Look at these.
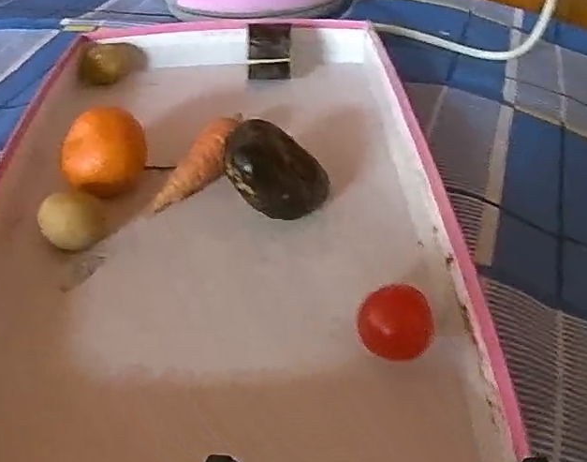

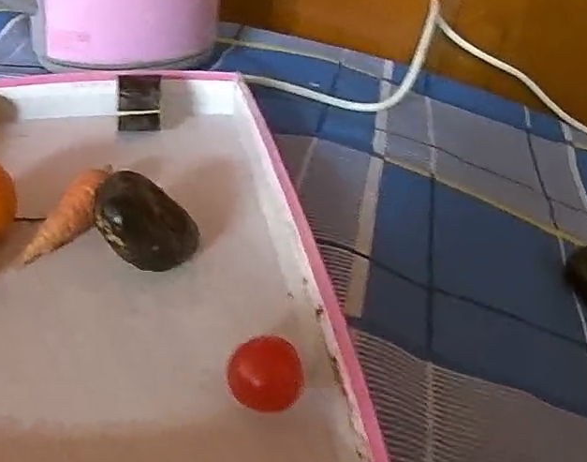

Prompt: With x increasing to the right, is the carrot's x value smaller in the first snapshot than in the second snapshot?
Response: No.

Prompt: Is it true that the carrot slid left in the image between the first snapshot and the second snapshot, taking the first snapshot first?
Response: Yes.

